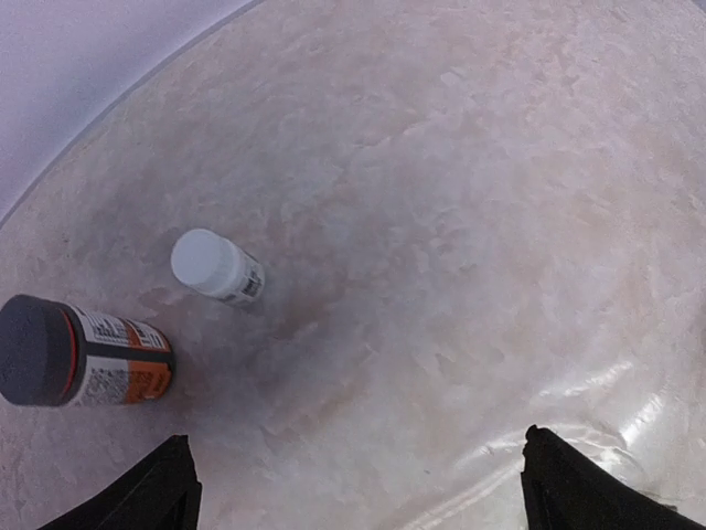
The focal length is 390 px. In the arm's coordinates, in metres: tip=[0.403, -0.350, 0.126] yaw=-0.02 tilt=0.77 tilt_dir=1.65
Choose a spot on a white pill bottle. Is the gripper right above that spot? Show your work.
White pill bottle: at (210, 264)
Going straight down, the gripper lands at: (380, 420)
Error right in the image ≈ -0.077 m
Error up in the image ≈ 0.076 m
Image right, in the arm's axes = (cos(yaw), sin(yaw)) = (cos(-0.02), sin(-0.02)) = (1.000, -0.020)
Image up, in the arm's axes = (-sin(yaw), cos(yaw)) = (0.020, 1.000)
Move = error right × image right + error up × image up = -0.077 × (1.000, -0.020) + 0.076 × (0.020, 1.000) = (-0.075, 0.078) m
New position = tip + move = (0.403, -0.350) + (-0.075, 0.078) = (0.328, -0.272) m
Distance to move = √((-0.075)² + 0.078²) = 0.108 m
Lined up (within 0.02 m)? 0.108 ≥ 0.02, so no
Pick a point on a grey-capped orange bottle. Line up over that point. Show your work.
Grey-capped orange bottle: at (67, 353)
Going straight down, the gripper lands at: (380, 420)
Error right in the image ≈ -0.131 m
Error up in the image ≈ 0.027 m
Image right, in the arm's axes = (cos(yaw), sin(yaw)) = (cos(-0.02), sin(-0.02)) = (1.000, -0.020)
Image up, in the arm's axes = (-sin(yaw), cos(yaw)) = (0.020, 1.000)
Move = error right × image right + error up × image up = -0.131 × (1.000, -0.020) + 0.027 × (0.020, 1.000) = (-0.130, 0.030) m
New position = tip + move = (0.403, -0.350) + (-0.130, 0.030) = (0.273, -0.320) m
Distance to move = √((-0.130)² + 0.030²) = 0.133 m
Lined up before moving (within 0.02 m)? 0.133 ≥ 0.02, so no
